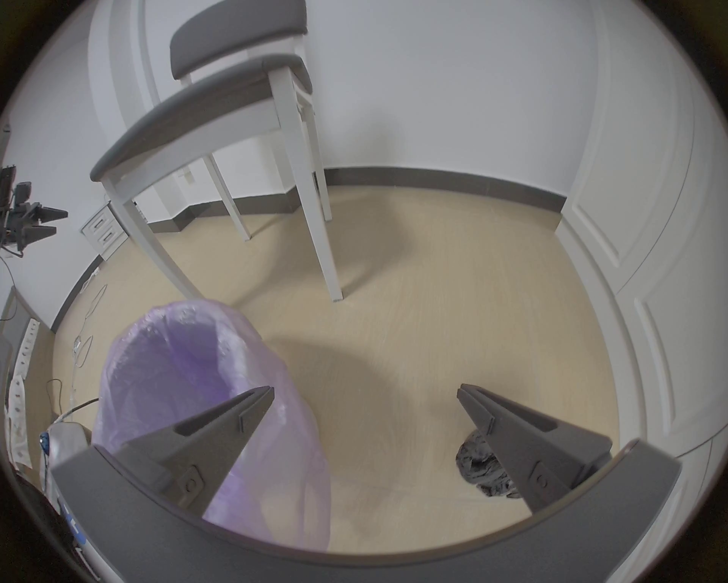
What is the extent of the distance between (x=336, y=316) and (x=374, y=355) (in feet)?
0.397

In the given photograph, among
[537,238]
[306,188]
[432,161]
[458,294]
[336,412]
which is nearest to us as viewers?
[306,188]

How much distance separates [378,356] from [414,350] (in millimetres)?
68

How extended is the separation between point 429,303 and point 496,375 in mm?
202

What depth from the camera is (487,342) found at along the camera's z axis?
1.150 feet

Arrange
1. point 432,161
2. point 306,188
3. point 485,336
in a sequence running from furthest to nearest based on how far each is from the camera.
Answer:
point 432,161
point 485,336
point 306,188

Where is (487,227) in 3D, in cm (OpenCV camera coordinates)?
(42.9, -22.2, 59.5)

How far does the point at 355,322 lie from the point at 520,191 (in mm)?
916

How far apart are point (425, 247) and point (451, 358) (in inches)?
12.96

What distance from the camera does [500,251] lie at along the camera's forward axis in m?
0.515

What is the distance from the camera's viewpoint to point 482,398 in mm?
72

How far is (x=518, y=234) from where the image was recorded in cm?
56.5

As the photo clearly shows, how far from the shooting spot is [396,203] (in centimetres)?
73.6

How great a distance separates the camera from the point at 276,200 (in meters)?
0.728

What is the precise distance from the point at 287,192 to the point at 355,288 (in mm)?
535

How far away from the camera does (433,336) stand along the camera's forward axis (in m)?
0.375

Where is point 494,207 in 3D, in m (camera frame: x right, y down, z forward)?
(0.546, -0.349, 0.686)

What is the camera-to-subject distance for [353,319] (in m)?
0.417

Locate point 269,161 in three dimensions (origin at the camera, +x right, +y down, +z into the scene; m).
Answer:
(-0.352, -0.487, 0.606)

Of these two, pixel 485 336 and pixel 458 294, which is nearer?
pixel 485 336

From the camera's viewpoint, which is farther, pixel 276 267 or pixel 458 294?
pixel 276 267

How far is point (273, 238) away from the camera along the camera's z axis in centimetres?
65.8
